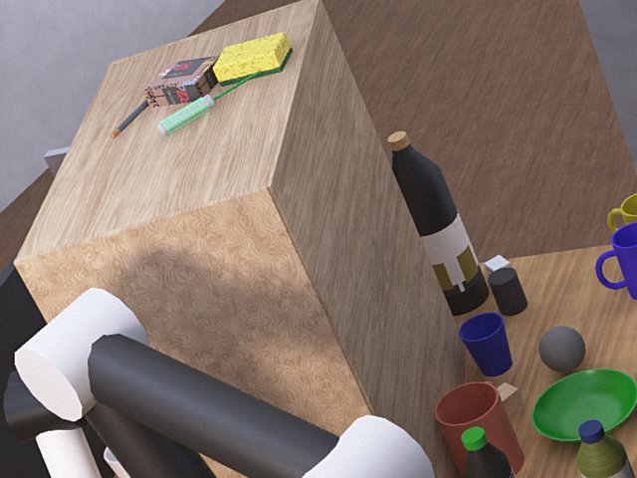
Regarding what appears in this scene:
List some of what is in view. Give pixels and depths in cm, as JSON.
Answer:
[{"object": "bowl", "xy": [584, 403], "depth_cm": 229.9}, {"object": "mug", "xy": [477, 412], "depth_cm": 227.5}]

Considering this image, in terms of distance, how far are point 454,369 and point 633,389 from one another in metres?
0.283

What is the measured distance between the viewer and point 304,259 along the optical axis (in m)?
1.858

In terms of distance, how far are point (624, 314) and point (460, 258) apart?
10.84 inches

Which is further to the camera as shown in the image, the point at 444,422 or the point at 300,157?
the point at 444,422

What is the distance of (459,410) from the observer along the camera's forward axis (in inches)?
89.29

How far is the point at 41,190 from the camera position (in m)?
6.110

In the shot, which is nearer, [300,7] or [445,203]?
[300,7]

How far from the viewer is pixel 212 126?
201.1cm

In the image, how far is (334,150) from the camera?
210.8 centimetres

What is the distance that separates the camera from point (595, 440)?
6.616 ft

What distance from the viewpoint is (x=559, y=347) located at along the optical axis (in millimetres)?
2344

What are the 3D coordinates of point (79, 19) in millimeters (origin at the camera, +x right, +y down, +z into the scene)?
(-929, -851, 6412)

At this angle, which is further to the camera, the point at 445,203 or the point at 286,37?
the point at 445,203

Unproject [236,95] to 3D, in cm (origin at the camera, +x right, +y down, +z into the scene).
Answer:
(-10.3, -18.0, 206.7)

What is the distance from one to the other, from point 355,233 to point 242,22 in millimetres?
375

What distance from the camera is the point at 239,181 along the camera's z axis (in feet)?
6.074

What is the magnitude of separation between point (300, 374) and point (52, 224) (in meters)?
0.341
